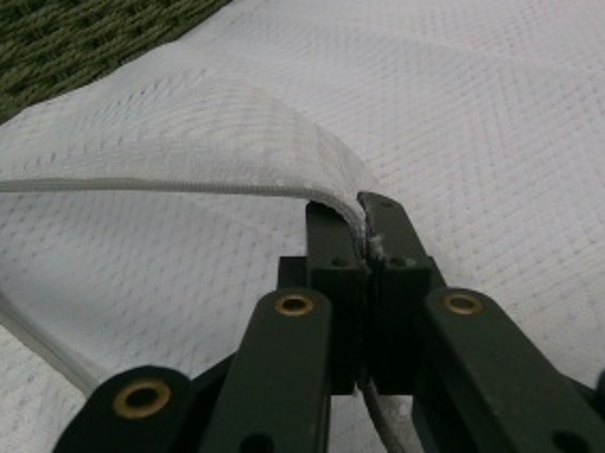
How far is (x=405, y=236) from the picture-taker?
9.0 centimetres

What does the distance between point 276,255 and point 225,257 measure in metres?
0.019

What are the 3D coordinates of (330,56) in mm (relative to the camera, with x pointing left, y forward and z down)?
(-16, 256, -95)

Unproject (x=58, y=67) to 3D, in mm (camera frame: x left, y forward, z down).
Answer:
(128, 247, -84)

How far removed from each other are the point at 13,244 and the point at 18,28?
0.111 metres

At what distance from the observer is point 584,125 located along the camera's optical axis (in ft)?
0.615

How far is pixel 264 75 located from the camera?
10.03 inches

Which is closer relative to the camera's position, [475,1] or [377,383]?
[377,383]

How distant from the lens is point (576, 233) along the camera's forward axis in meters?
0.153

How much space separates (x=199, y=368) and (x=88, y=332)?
0.054m

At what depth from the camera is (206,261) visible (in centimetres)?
17.1

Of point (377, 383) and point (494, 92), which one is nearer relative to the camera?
point (377, 383)

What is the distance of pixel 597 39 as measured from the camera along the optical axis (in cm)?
22.6

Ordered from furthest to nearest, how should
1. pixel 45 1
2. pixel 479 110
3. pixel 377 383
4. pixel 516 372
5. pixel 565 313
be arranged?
pixel 45 1, pixel 479 110, pixel 565 313, pixel 377 383, pixel 516 372

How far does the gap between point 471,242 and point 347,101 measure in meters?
0.102

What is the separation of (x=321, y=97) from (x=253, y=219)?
8.6 centimetres

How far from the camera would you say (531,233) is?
157 millimetres

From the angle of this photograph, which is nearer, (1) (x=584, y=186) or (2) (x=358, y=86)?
(1) (x=584, y=186)

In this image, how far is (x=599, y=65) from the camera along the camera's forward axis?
0.212 metres

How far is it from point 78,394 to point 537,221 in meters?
0.161

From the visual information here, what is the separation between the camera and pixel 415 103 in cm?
21.5

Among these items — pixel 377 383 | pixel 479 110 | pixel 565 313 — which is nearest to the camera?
pixel 377 383

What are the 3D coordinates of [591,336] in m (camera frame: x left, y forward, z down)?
(-0.083, 0.130, 0.032)
